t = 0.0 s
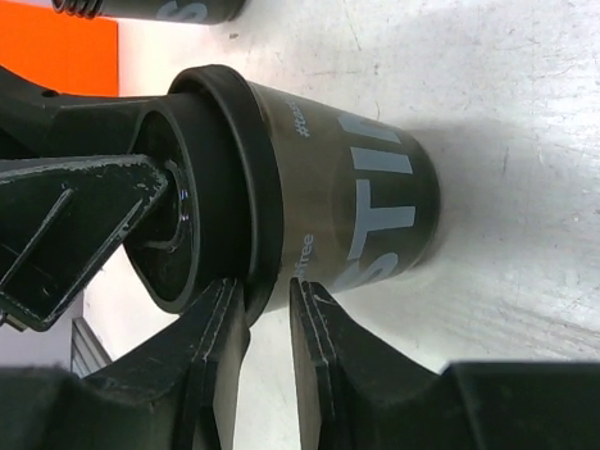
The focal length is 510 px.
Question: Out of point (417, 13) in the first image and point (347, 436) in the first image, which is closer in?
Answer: point (347, 436) in the first image

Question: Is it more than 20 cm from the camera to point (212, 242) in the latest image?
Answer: no

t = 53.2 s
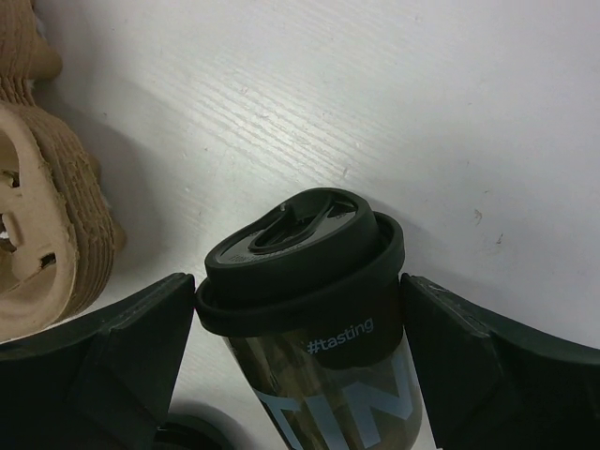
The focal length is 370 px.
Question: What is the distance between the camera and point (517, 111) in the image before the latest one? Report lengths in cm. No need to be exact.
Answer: 18 cm

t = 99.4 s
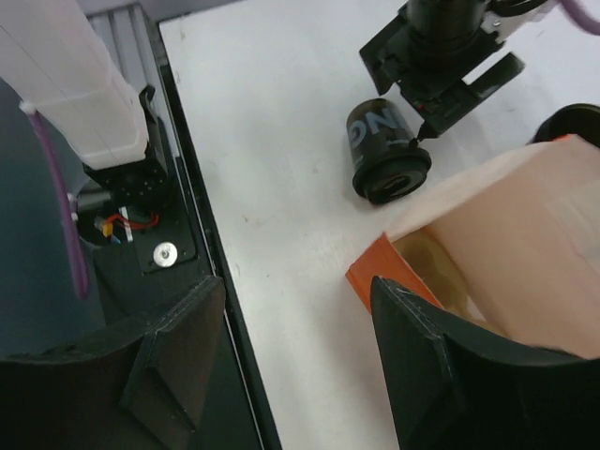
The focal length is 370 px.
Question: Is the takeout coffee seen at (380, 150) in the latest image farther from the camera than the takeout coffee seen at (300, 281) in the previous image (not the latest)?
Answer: yes

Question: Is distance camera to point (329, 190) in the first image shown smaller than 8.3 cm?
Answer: no

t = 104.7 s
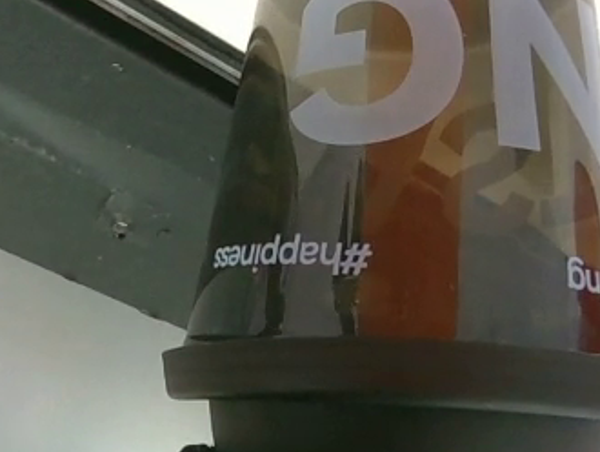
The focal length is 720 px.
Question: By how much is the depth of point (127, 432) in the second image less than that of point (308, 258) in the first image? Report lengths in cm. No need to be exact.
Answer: 7 cm

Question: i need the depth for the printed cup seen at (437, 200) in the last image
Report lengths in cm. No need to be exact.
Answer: 10 cm

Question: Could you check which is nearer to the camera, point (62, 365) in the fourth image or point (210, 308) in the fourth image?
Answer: point (210, 308) in the fourth image

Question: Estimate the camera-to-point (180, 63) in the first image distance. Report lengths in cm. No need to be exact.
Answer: 41 cm

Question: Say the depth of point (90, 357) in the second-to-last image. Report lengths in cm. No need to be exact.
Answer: 7 cm

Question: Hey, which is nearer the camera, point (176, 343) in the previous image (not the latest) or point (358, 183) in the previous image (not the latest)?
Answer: point (176, 343) in the previous image (not the latest)

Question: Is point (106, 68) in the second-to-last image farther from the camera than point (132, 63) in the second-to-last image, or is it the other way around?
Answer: point (132, 63) in the second-to-last image

